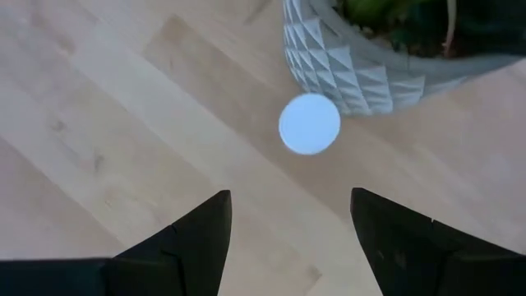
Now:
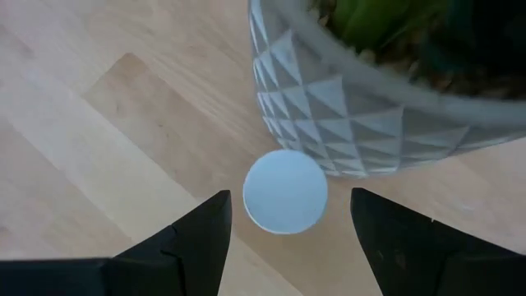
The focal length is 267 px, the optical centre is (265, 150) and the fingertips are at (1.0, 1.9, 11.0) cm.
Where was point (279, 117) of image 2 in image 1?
[305, 69]
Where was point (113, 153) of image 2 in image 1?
[171, 100]
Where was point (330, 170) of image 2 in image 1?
[344, 108]
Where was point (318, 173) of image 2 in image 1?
[333, 109]
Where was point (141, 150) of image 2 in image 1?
[193, 97]
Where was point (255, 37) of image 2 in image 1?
[290, 13]
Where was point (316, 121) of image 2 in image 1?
[333, 72]
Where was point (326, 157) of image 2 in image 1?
[340, 98]
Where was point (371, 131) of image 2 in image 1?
[369, 79]
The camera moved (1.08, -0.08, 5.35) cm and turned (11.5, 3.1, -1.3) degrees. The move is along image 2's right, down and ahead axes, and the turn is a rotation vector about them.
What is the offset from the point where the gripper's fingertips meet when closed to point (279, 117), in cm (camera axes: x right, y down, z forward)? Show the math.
In image 1: (305, 69)
Lens distortion: small
Without the rotation = (305, 69) rotated by (-11.5, -3.1, 1.3) degrees = (290, 126)
Disparity in x = 290 - 279 = 11 px
Pixels from centre = 290 - 265 = 25 px
Depth = (focal length * move right - pixels from centre * move ahead) / disparity = (267 * 1.08 - 25 * 5.35) / 11 = (288.36 - 133.75) / 11 = 154.61 / 11 = 14.1 cm
Right of the camera = (x - centre x) * depth / focal length = (279 - 265) * 14.1 / 267 = 0.7 cm
Down from the camera = (y - centre y) * depth / focal length = (117 - 150) * 14.1 / 267 = -1.7 cm
Offset = (right, down, depth) - fingertips = (0.7, -1.7, 14.1) - (1.0, 1.9, 11.0) = (-0.3, -3.6, 3.1) cm
Between the fingers? no
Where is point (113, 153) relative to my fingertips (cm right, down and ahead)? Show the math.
In image 1: (171, 100)
Lens distortion: small
Without the rotation = (171, 100) rotated by (-11.5, -3.1, 1.3) degrees = (157, 151)
Disparity in x = 157 - 113 = 44 px
Pixels from centre = 157 - 265 = -108 px
Depth = (focal length * move right - pixels from centre * move ahead) / disparity = (267 * 1.08 - (-108) * 5.35) / 44 = (288.36 - (-577.8)) / 44 = 866.16 / 44 = 19.7 cm
Right of the camera = (x - centre x) * depth / focal length = (113 - 265) * 19.7 / 267 = -11.2 cm
Down from the camera = (y - centre y) * depth / focal length = (153 - 150) * 19.7 / 267 = 0.2 cm
Offset = (right, down, depth) - fingertips = (-11.2, 0.2, 19.7) - (1.0, 1.9, 11.0) = (-12.2, -1.7, 8.7) cm
Between the fingers? no
